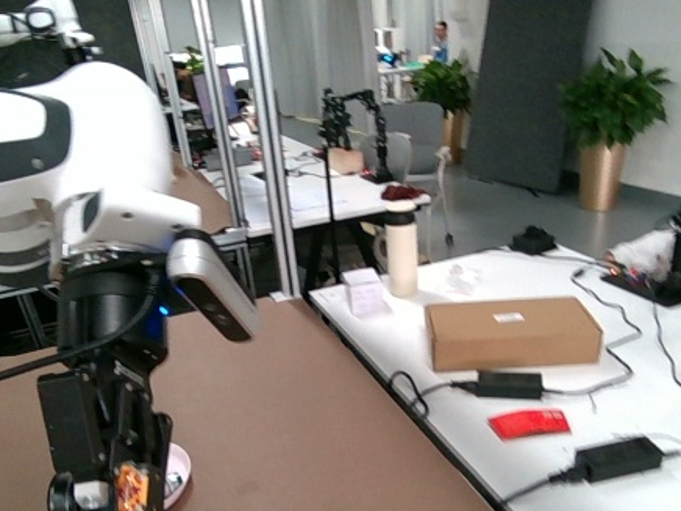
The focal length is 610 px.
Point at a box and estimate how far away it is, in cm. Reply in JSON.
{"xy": [494, 335], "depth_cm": 108.3}
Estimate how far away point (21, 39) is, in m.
2.369
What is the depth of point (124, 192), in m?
0.391
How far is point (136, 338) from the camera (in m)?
0.399
